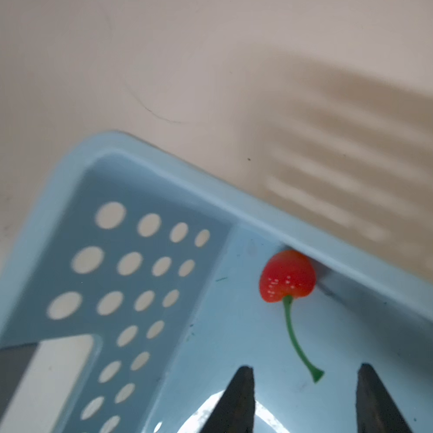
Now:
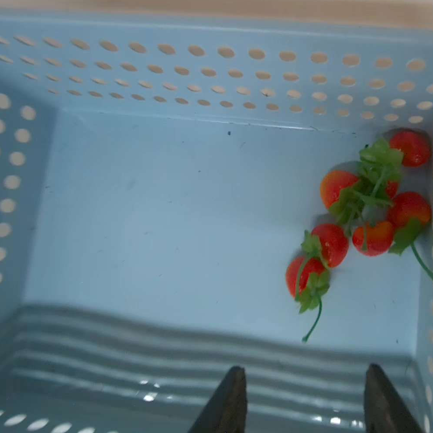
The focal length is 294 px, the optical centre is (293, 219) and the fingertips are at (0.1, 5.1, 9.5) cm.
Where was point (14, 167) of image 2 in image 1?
[163, 311]
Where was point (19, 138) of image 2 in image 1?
[181, 273]
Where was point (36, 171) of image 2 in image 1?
[186, 306]
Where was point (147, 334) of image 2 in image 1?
out of view
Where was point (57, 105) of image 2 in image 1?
[235, 220]
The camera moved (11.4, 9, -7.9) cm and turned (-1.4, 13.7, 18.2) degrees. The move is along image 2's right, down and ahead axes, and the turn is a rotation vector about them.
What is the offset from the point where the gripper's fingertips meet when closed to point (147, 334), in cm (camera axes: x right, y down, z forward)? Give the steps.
Same point in image 1: out of view, so can't triangulate
Depth ≈ 20.4 cm
Right of the camera ≈ -10.2 cm
Down from the camera ≈ 7.5 cm
Offset = (right, down, depth) - fingertips = (-10.2, 7.5, 20.4) - (0.1, 5.1, 9.5) = (-10.3, 2.4, 10.9) cm
Is that point where the fingertips would close? no
